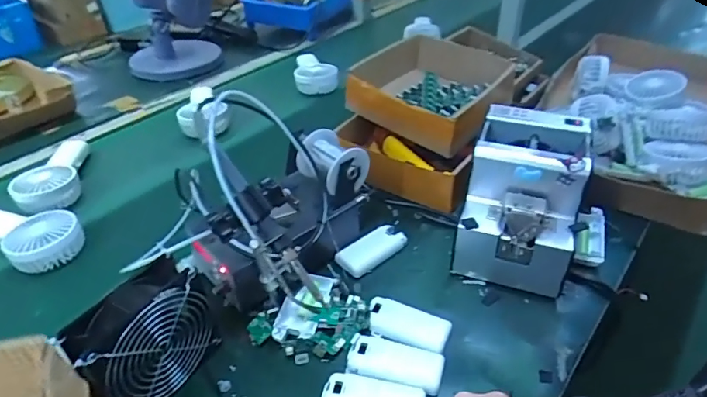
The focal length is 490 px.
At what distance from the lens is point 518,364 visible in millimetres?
499

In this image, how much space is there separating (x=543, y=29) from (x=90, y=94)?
1.145 meters

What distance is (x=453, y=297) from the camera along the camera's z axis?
57.5 cm

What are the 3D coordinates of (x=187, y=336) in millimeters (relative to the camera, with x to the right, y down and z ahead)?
(-159, 132, 470)

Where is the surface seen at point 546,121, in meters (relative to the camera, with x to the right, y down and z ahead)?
(0.242, -0.097, 0.614)

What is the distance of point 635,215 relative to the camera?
657 millimetres

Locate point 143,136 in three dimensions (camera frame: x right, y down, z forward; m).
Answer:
(-0.383, -0.112, 0.892)

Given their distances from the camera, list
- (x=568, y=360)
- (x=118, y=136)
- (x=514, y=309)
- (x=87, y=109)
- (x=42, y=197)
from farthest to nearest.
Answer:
(x=87, y=109) > (x=118, y=136) > (x=42, y=197) > (x=514, y=309) > (x=568, y=360)

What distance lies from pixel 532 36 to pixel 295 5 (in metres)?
0.622

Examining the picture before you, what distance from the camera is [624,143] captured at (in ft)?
2.393

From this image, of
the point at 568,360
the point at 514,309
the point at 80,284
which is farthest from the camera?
the point at 80,284

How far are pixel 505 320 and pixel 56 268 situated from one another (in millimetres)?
553

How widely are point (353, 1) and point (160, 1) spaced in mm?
553

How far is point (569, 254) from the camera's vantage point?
52.6 centimetres

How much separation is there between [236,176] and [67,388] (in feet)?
0.671

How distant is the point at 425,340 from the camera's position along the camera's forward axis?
519 millimetres

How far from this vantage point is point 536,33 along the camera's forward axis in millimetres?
1301

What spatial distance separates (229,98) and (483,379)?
381mm

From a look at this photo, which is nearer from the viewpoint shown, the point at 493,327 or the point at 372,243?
the point at 493,327

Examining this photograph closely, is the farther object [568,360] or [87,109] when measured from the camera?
[87,109]

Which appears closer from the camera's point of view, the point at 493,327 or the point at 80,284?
the point at 493,327

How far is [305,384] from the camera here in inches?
19.29

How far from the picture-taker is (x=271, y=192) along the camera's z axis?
45.3 centimetres
